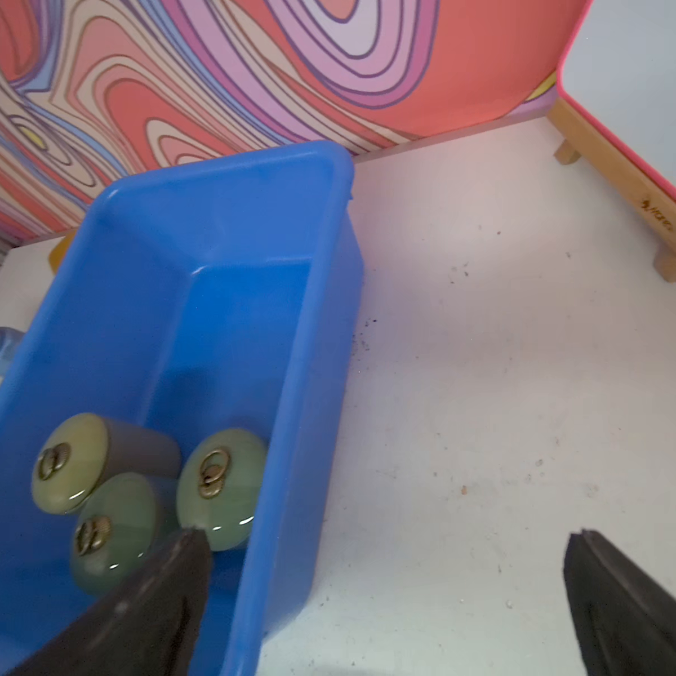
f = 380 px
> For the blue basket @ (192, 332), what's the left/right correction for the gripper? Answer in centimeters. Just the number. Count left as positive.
+25.2
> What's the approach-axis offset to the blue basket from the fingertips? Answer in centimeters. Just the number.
35.4
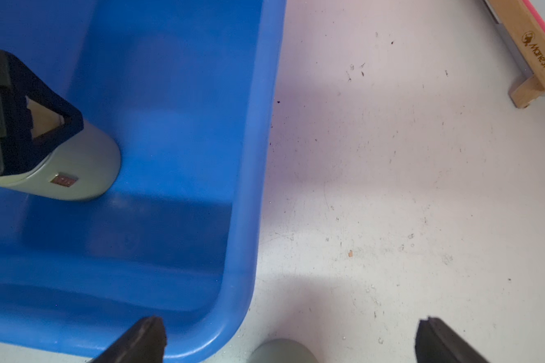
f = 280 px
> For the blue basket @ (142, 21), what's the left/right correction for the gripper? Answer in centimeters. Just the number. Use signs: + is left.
+20.2
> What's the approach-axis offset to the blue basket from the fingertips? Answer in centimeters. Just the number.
34.1
